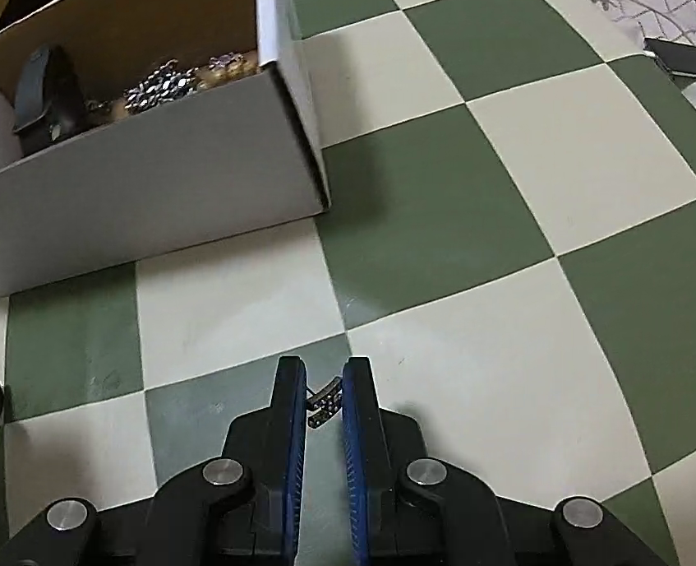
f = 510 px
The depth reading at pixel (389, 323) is 0.165 m.
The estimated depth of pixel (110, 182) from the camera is 0.153 m.
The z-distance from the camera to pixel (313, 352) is 0.165 m.
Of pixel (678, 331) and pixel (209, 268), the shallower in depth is pixel (678, 331).
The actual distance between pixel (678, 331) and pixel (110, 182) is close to 0.196 m.
